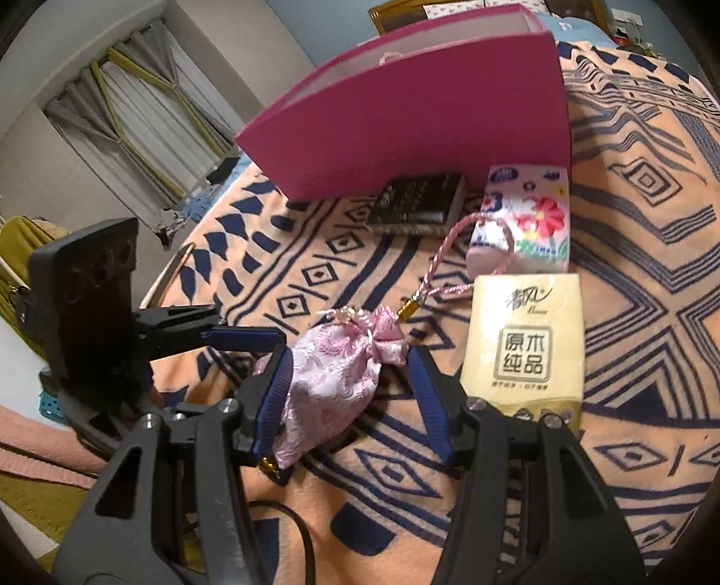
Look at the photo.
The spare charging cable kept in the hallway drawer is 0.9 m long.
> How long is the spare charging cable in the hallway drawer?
0.9 m long
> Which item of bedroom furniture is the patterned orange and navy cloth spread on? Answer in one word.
Bed
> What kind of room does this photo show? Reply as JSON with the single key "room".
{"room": "bedroom"}
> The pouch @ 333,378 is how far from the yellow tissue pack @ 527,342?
84 mm
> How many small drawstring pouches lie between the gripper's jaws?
There is one small drawstring pouch between the jaws.
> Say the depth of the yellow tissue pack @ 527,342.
The yellow tissue pack @ 527,342 sits about 90 mm away.
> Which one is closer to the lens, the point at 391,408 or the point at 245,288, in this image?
It looks like the point at 391,408 is nearer.
